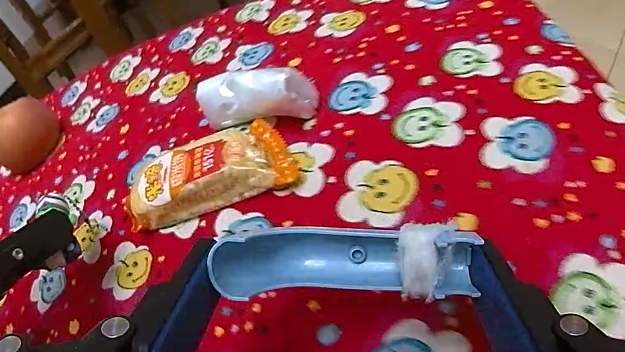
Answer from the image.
Input: If this photo were flipped vertically, top to bottom, would the crumpled white tissue be on the left or right side of the apple?
Output: right
Input: In a selfie-style mirrored version of this photo, is the apple on the right side?
Output: yes
Input: Which way should the orange snack wrapper slide to reach the nearer side edge of the photo, left or right?
Output: left
Input: In pixel coordinates with the origin at the top-left and y increasing downward, which has the larger y value: the crumpled white tissue or the orange snack wrapper?
Output: the orange snack wrapper
